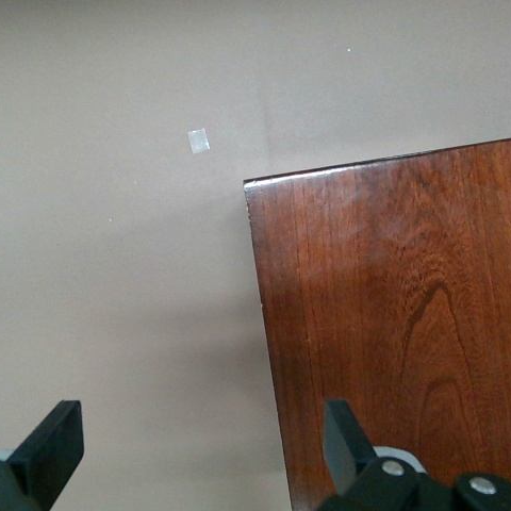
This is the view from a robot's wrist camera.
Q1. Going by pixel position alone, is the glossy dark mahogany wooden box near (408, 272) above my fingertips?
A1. Yes.

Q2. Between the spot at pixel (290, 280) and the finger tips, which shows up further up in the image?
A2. The spot at pixel (290, 280) is further up in the image.

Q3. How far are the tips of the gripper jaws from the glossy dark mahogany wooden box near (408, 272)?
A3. Estimated at 26.4 cm.

